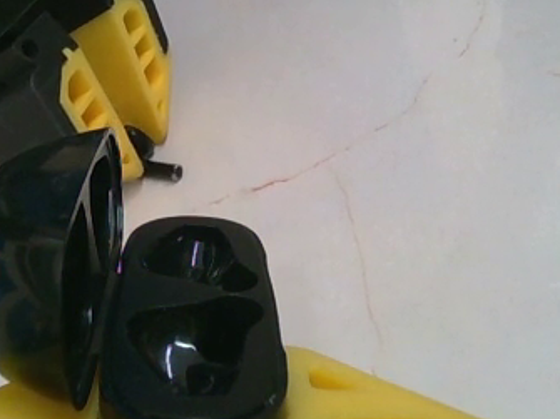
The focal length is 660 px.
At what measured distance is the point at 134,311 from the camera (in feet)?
0.256

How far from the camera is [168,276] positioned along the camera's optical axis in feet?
0.280

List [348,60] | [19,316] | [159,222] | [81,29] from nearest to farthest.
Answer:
[19,316]
[159,222]
[81,29]
[348,60]

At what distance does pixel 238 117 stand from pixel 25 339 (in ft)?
0.671

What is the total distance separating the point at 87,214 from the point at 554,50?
20.1 cm

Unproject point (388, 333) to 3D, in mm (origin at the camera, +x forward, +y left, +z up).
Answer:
(191, -29, -33)

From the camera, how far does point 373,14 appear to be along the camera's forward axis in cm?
27.2

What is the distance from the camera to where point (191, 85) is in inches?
11.05

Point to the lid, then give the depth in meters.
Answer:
[29,274], 0.062 meters

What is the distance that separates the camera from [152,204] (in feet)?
0.805

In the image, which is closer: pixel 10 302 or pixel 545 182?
pixel 10 302

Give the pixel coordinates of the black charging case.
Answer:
[191,386]

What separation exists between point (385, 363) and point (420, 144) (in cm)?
7.6

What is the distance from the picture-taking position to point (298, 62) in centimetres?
26.8

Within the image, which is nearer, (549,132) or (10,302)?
(10,302)

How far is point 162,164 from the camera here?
25.1 centimetres

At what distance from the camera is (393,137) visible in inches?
9.10

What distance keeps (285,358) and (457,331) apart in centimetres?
12.0

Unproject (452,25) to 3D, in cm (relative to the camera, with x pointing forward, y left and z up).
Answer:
(25.4, -6.5, 7.0)
